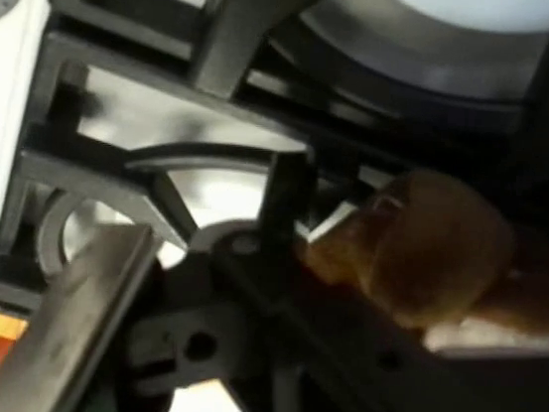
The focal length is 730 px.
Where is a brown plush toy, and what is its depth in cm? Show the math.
Position in the image: (454, 268)
Opposite edges: (436, 327), (477, 194)
Apparent size = sqrt((477 - 436)^2 + (327 - 194)^2) = 139 px
True size ≈ 2.8 cm
Distance = focal length * true size / apparent size = 730 * 2.8 / 139 = 14.7 cm
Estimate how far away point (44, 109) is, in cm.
16.5
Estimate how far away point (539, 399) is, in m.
0.085
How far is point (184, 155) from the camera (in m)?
0.167
